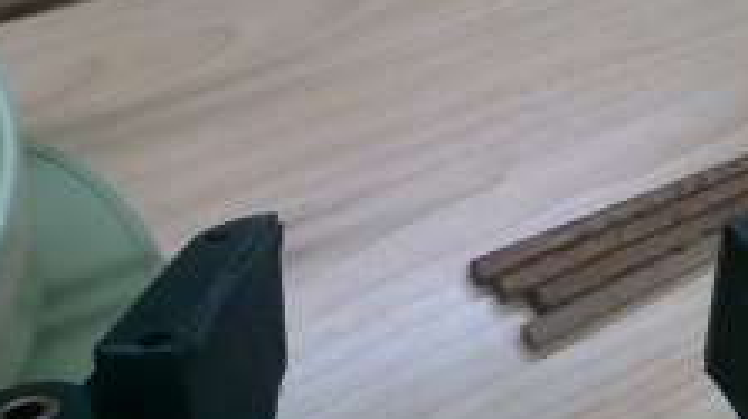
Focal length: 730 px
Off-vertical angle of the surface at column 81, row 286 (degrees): 89
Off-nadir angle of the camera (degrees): 37
